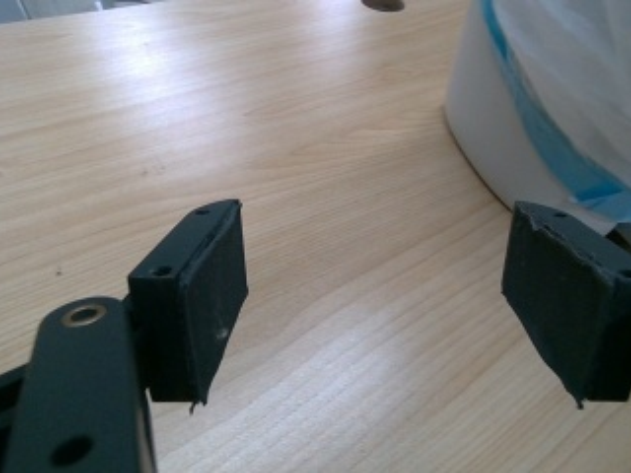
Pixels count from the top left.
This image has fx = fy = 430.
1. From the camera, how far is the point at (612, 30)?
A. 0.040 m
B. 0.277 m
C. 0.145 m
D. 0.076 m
C. 0.145 m
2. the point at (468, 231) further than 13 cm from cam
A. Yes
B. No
A. Yes
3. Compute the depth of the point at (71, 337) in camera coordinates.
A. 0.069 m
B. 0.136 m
A. 0.069 m
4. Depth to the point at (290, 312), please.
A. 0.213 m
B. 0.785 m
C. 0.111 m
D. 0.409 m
A. 0.213 m
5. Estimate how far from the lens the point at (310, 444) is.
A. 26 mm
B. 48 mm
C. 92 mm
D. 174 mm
D. 174 mm
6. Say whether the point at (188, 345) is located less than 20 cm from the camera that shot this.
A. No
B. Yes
B. Yes
